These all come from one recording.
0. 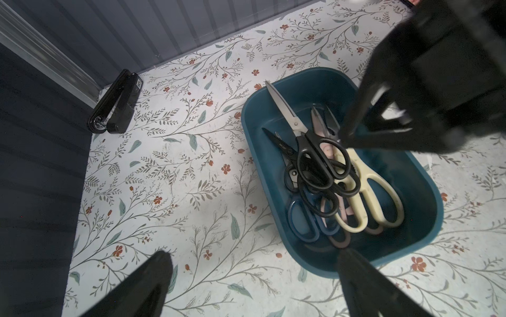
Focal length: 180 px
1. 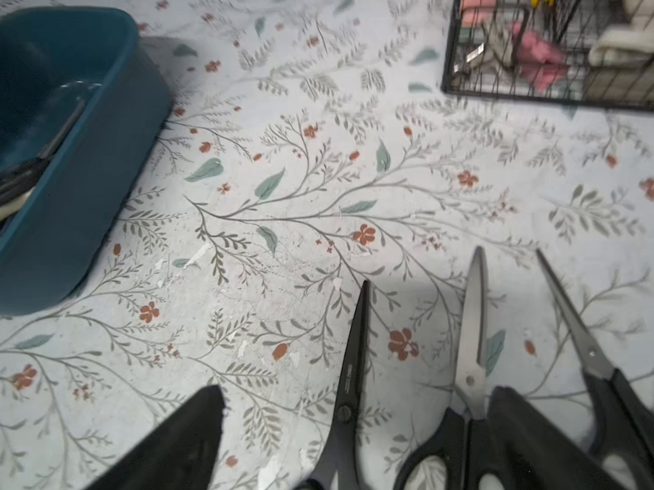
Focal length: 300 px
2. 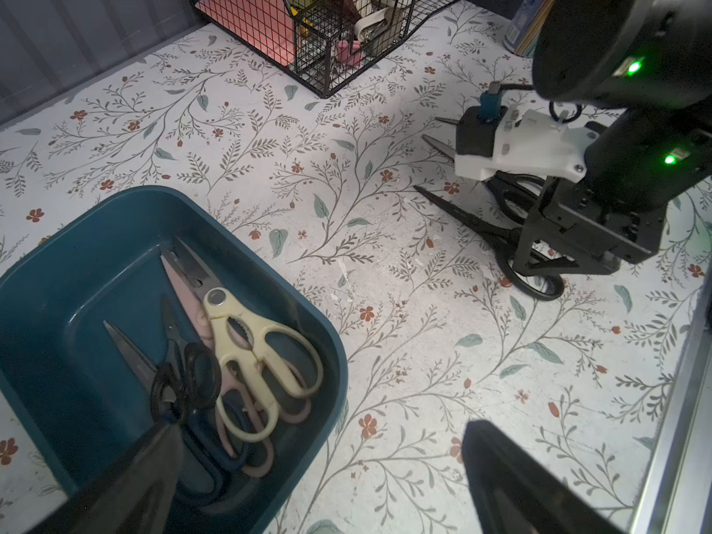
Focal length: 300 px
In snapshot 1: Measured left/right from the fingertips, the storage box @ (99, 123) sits 192 millimetres left.
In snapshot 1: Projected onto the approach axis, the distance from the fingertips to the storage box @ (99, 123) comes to 163 millimetres.
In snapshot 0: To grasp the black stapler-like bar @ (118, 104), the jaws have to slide left.
